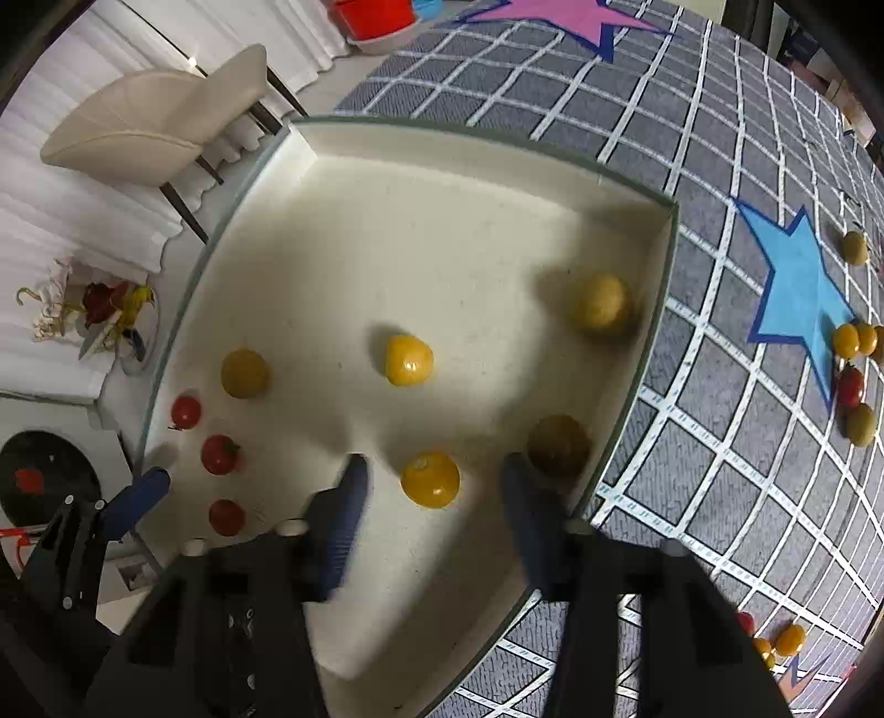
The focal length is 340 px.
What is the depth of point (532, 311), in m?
0.14
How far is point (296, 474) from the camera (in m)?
0.15
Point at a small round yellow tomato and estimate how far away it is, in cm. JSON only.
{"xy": [431, 477], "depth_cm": 11.6}
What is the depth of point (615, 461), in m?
0.12
